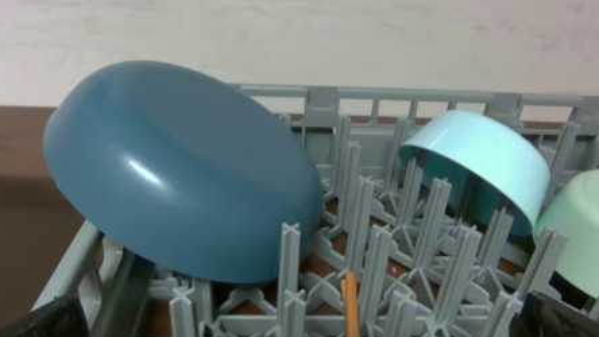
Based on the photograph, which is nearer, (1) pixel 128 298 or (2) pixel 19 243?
(1) pixel 128 298

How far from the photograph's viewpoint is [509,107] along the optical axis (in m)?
0.447

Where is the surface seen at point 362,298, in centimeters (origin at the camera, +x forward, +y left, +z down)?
(28.4, -4.1, 8.5)

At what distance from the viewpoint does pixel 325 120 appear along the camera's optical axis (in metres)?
0.435

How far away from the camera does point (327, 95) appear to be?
430 millimetres

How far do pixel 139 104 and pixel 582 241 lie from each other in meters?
0.290

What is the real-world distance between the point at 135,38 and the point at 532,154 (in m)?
0.463

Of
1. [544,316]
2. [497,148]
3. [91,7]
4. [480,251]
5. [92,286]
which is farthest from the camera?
[91,7]

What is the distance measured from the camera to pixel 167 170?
23.1 centimetres

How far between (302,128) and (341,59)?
0.174 meters

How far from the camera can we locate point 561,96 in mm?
436

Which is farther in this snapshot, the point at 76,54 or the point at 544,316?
the point at 76,54

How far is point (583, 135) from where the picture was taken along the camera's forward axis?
1.462 feet

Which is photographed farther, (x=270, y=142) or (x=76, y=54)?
(x=76, y=54)

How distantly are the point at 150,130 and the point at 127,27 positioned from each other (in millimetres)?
358

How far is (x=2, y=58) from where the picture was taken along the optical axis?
551mm

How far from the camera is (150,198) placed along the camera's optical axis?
225 millimetres

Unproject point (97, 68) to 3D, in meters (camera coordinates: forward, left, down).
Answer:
(0.561, 0.261, -0.130)

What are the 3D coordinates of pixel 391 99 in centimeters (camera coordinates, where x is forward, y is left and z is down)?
(44.2, -9.3, -7.0)

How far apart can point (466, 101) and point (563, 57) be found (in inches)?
9.50

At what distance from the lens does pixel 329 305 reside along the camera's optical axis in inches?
12.04

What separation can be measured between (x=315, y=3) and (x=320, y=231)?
0.305 m

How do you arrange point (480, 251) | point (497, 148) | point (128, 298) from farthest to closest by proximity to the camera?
1. point (480, 251)
2. point (497, 148)
3. point (128, 298)
